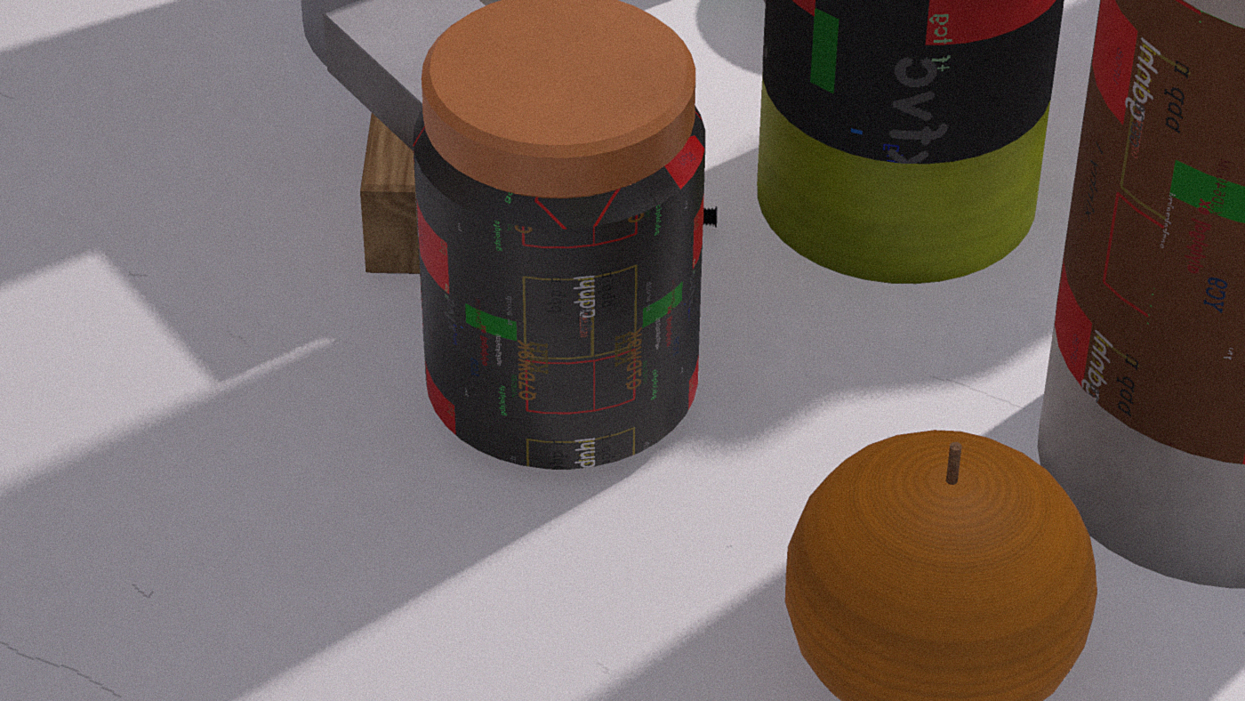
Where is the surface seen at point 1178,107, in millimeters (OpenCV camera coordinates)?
(115, -50, 587)

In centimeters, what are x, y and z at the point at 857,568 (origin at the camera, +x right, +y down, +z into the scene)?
(4.9, 4.6, 59.6)

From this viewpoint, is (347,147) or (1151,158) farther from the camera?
(347,147)

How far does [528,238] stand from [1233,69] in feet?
0.528

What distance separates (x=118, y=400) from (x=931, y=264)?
212mm

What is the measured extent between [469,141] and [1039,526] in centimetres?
15.0

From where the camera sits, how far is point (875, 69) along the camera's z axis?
2.299ft

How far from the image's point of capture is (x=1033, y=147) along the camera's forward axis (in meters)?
0.736

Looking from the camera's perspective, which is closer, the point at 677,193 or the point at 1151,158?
the point at 1151,158

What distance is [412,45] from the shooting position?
739 mm

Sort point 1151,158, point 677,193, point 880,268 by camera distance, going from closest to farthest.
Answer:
point 1151,158 → point 677,193 → point 880,268

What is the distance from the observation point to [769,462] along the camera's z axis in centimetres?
69.5

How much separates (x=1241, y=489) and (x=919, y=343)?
0.111m

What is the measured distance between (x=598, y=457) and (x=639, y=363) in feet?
0.094

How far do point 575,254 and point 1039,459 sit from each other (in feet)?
0.443

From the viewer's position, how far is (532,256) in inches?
25.18

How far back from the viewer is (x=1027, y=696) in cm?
60.3

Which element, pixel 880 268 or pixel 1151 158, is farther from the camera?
pixel 880 268

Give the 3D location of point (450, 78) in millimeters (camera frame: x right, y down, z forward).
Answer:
(-39, -61, 641)

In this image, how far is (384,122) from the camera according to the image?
29.28 inches

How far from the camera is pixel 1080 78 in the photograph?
0.812 m

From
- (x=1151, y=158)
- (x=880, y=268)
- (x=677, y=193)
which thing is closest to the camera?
(x=1151, y=158)

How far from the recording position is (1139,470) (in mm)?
652
